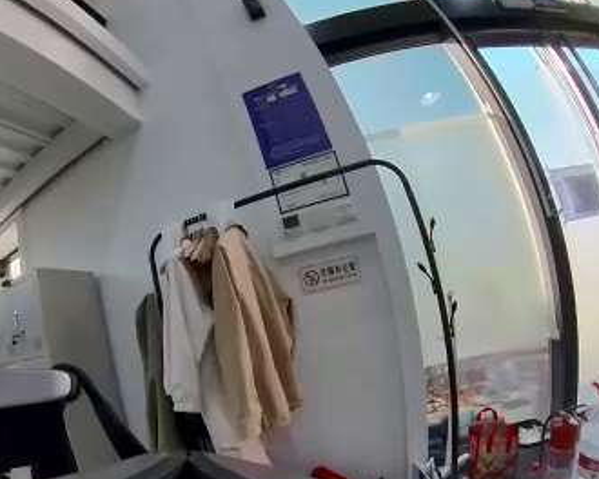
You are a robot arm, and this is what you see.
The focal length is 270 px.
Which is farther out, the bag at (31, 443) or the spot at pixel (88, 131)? The spot at pixel (88, 131)
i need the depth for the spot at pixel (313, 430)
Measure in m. 1.085 meters
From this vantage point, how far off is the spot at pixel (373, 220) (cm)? 123.0 centimeters
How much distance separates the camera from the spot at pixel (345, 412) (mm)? 1095 millimeters
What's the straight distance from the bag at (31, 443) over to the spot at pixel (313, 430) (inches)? 48.5 inches
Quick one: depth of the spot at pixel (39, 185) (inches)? 60.0 inches
